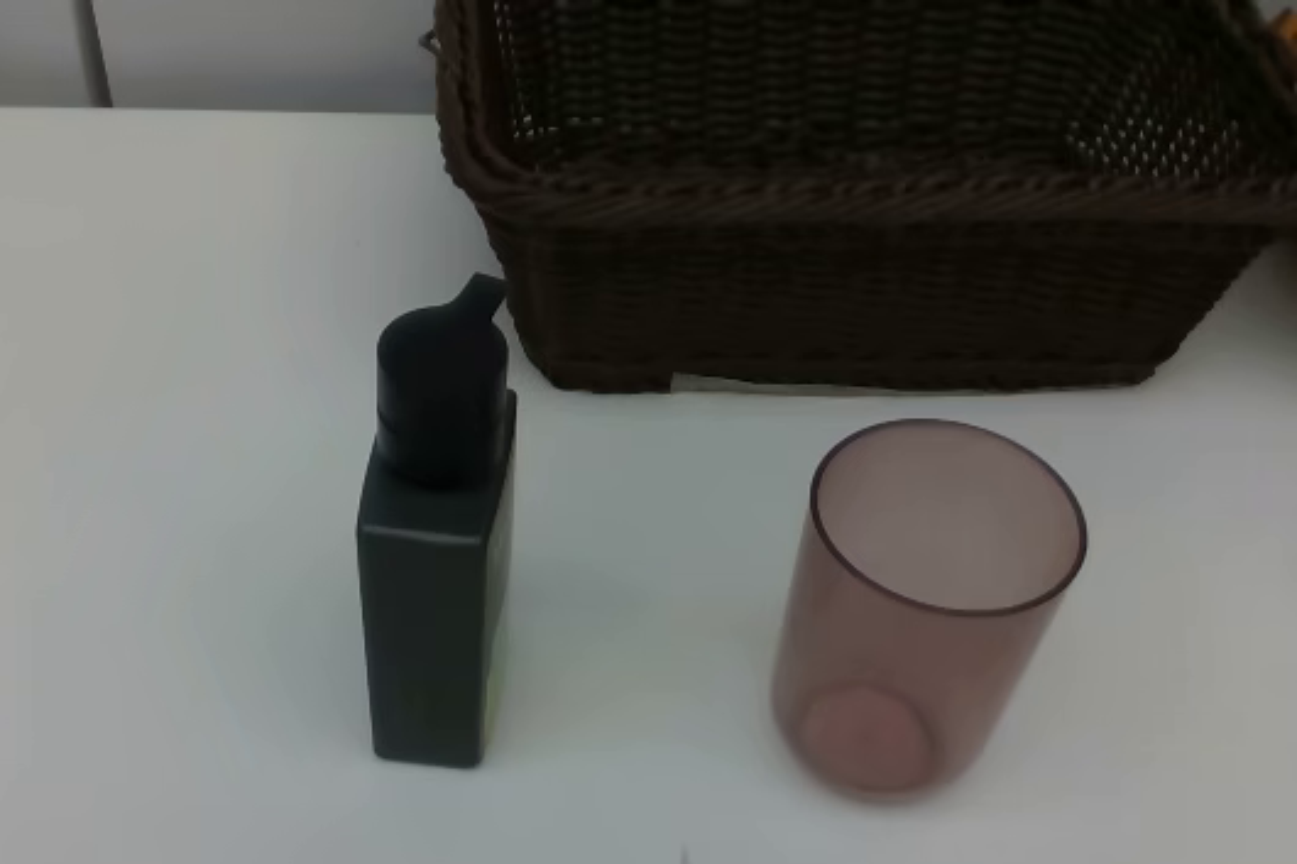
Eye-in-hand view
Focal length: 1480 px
In normalised coordinates running from -1 at the left edge to +1 at the right edge, is the dark basket near (887, 194)'s horizontal coordinate negative or positive?
1. negative 2. positive
2. positive
For someone facing the lens head-on, which arm, left or right, would have to reach across their body to touch the pink-brown cup?
1. right 2. left
1. right
Where should a robot be, right or left of the dark basket near (887, 194), to pull it away from the side edge of the picture it's nearest?
1. right 2. left
2. left
